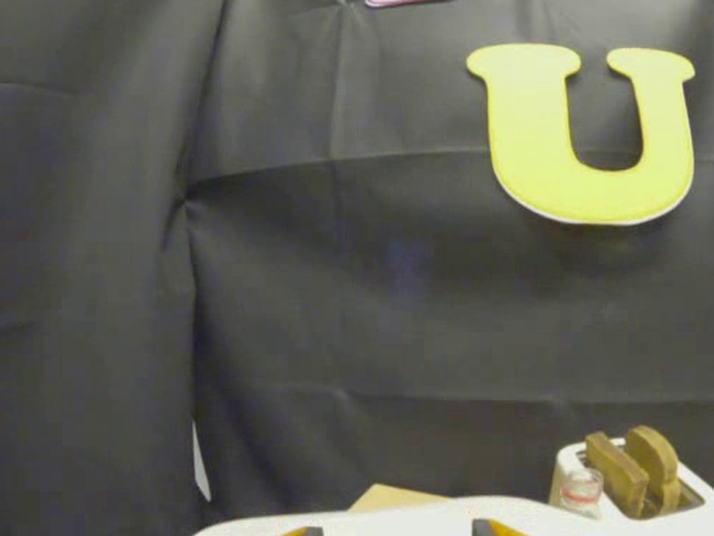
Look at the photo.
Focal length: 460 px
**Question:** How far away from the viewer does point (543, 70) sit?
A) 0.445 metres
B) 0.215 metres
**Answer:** A

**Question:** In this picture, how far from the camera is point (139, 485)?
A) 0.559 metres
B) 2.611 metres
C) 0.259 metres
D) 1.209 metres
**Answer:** A

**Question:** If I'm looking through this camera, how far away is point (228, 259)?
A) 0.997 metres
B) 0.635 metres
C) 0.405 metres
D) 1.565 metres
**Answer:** B

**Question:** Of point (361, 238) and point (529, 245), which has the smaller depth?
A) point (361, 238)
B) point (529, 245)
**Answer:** B

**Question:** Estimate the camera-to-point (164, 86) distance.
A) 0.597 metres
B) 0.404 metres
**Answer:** A

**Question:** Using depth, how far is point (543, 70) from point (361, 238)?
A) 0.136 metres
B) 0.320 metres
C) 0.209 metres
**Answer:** B

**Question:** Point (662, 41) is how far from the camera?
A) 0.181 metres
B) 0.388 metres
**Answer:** B

